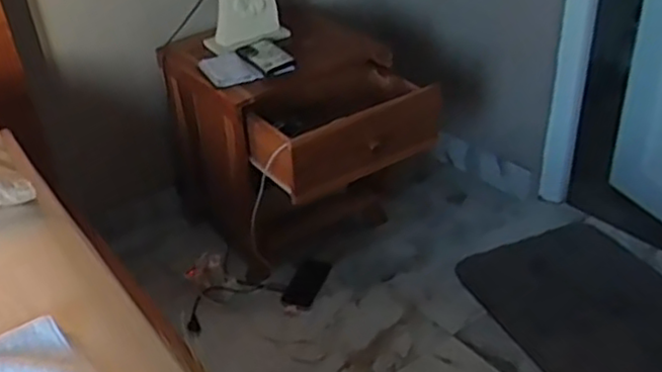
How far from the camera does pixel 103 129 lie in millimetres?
1808

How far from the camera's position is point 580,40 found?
1.90 meters

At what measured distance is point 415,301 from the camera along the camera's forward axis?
5.362ft

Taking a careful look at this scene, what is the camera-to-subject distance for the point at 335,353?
159.2cm

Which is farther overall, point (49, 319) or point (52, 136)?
point (52, 136)

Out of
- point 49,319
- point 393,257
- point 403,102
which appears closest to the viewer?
point 49,319

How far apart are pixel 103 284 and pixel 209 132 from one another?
642 mm

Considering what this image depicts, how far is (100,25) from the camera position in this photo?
1.68m

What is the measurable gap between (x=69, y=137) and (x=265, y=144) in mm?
632

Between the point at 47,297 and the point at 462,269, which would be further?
the point at 462,269

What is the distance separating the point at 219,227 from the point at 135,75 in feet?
1.51

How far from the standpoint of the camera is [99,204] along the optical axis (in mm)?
1864

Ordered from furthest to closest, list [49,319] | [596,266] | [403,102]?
[596,266]
[403,102]
[49,319]

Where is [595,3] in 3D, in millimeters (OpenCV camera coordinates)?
(648, -454, 1855)

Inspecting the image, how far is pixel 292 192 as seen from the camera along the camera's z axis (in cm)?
143.7

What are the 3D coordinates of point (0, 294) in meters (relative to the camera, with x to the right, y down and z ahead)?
(-0.483, 0.159, 0.985)

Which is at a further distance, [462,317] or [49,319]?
[462,317]

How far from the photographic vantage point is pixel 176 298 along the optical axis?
5.499ft

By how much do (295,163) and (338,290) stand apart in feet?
1.65

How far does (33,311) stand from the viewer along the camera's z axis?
95.5cm

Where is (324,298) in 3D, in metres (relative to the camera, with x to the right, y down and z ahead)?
(-0.021, 0.277, 1.749)

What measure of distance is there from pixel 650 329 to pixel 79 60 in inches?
55.22

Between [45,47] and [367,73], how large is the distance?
2.549 feet
